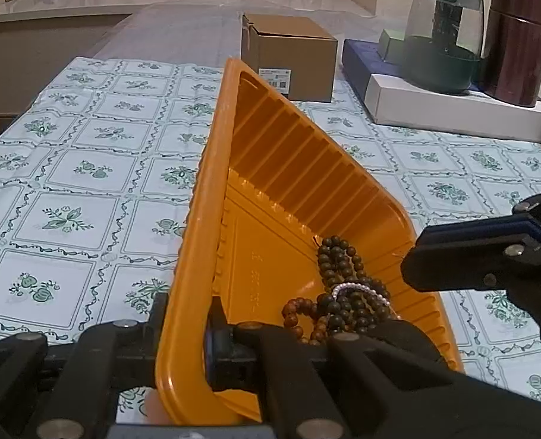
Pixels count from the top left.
### For the point at <301, 321> and the point at <314, 381>, whose distance to the camera is larger? Reply in plain English.
Of the point at <301, 321> and the point at <314, 381>, the one farther from the camera is the point at <301, 321>.

### Along the viewing direction, how far away is the point at <534, 161>? Reply in plain English.
The range from the camera to the point at <534, 161> is 59.3 centimetres.

### At what distance from the camera does the point at <280, 284> appear? Reply in plain English.
The depth of the point at <280, 284> is 29.4 centimetres.

